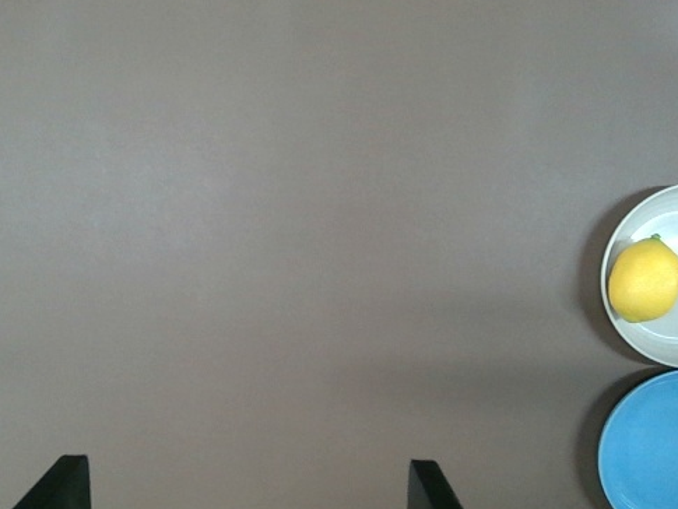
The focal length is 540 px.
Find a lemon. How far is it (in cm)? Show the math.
Pixel: (647, 271)
Endpoints: (615, 311), (675, 251)
Size in the image = sqrt((675 - 615)**2 + (311 - 251)**2) = 85 px
True size ~ 8.2 cm
Depth = focal length * true size / size in the image = 540 * 8.2 / 85 = 52.1 cm
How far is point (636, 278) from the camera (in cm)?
54.1
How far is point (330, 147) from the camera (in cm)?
59.5
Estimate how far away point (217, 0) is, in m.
0.587
